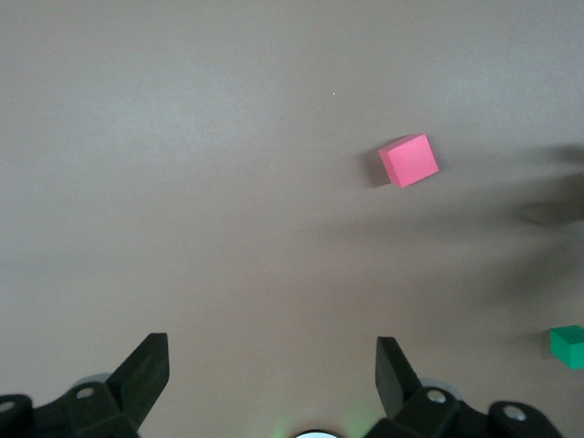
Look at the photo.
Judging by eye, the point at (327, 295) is 63.2 centimetres from the camera.
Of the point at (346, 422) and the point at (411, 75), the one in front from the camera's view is the point at (411, 75).
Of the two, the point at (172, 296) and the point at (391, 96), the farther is the point at (172, 296).
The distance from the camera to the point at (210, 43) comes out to 53.7 centimetres.
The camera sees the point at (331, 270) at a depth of 62.0 centimetres.
